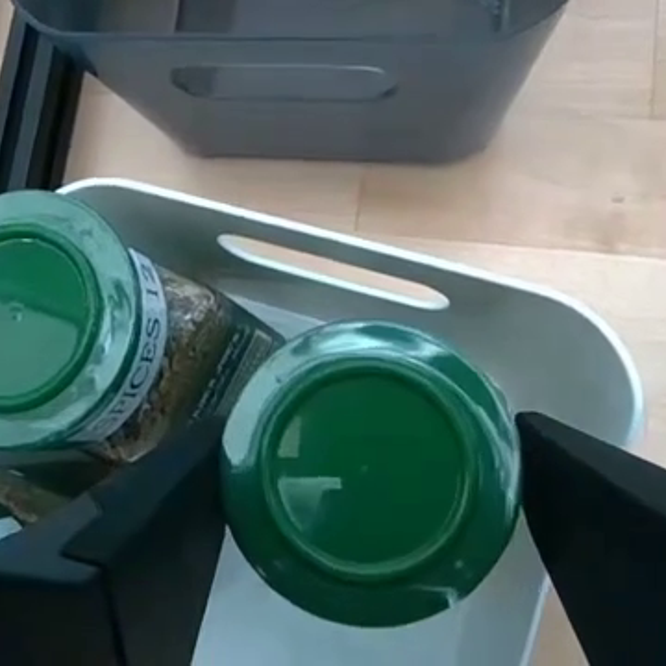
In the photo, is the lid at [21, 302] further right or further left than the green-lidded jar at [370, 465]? left
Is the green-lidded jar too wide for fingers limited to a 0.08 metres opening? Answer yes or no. No
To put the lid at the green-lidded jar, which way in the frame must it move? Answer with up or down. down
